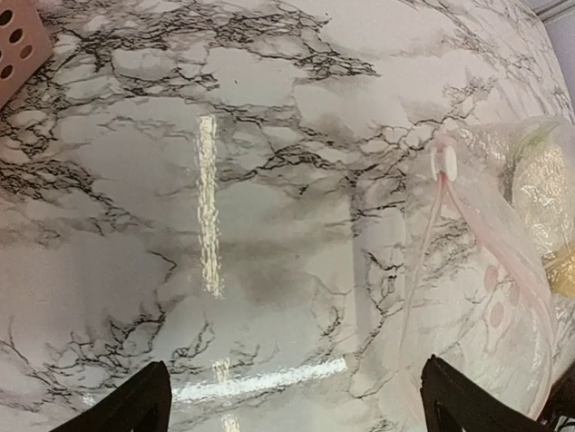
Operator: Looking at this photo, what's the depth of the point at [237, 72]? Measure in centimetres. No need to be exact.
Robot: 17 centimeters
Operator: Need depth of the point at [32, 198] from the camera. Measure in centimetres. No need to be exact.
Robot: 12 centimeters
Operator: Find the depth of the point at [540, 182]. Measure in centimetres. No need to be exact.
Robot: 21 centimeters
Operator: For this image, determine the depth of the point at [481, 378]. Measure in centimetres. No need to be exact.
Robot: 23 centimeters
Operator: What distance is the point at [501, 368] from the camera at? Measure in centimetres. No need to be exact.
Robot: 24 centimeters
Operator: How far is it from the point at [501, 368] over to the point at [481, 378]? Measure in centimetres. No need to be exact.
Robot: 4 centimeters
